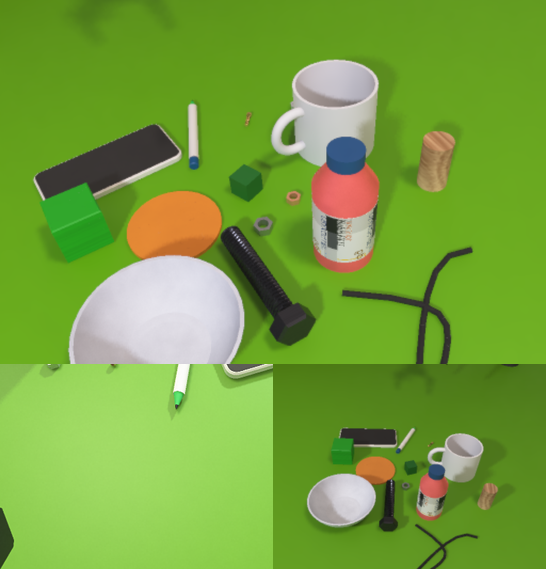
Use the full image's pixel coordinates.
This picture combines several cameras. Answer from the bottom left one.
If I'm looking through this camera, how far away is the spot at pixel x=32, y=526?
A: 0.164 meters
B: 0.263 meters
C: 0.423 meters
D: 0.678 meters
B: 0.263 meters
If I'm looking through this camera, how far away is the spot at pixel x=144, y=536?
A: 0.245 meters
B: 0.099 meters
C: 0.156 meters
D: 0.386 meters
A: 0.245 meters
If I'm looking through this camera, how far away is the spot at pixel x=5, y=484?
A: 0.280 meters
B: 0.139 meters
A: 0.280 meters
